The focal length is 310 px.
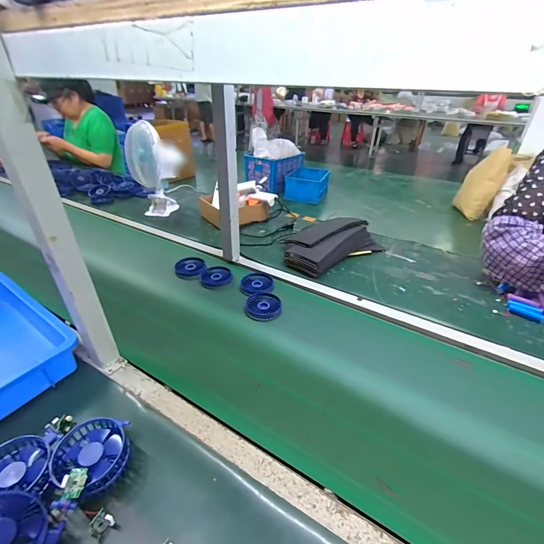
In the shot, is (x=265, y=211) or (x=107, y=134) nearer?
(x=265, y=211)

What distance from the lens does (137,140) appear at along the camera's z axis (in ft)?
3.86

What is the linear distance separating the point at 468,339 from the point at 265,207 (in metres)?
0.78

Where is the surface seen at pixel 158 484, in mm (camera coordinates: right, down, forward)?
(-162, 304, 447)

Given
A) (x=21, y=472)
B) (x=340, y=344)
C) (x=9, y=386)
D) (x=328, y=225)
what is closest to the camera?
(x=21, y=472)

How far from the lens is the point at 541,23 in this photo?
14.2 cm

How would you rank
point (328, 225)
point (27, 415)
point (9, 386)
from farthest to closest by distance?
1. point (328, 225)
2. point (27, 415)
3. point (9, 386)

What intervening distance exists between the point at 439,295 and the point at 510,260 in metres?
0.18

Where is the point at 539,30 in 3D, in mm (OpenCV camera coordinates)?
(122, -110, 143)

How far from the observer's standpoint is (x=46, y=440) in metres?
0.45

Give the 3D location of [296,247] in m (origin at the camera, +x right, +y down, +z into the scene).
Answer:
(0.072, -0.071, 0.908)

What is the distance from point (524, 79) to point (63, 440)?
2.026 ft

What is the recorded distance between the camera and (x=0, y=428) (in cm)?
53.1

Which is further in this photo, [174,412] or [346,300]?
[346,300]

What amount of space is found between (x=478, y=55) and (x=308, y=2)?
0.343ft

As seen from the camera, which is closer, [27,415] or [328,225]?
[27,415]

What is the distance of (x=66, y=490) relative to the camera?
386 mm

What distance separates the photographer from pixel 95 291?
555 mm

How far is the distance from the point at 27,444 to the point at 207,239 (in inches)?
28.44

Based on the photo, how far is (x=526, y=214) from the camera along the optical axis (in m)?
0.78

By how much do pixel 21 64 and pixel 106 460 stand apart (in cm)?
54.4

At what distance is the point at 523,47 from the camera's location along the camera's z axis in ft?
0.48

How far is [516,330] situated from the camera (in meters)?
0.69
